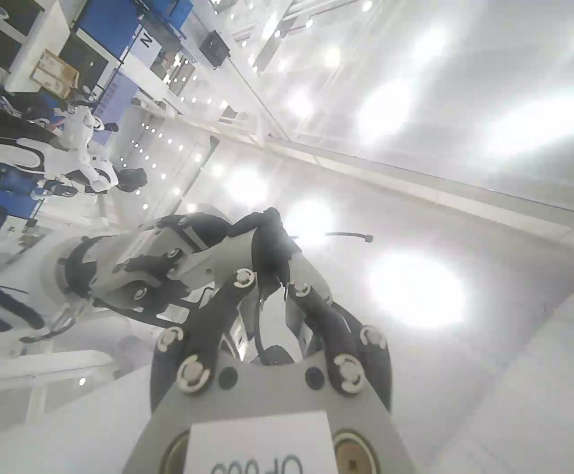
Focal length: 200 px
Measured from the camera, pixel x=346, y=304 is 2.2 m away.
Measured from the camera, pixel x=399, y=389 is 1.7 m away.
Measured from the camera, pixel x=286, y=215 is 3.1 m away.
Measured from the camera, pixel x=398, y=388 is 1.7 m away.
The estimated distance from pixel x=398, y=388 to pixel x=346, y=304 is 0.8 m.
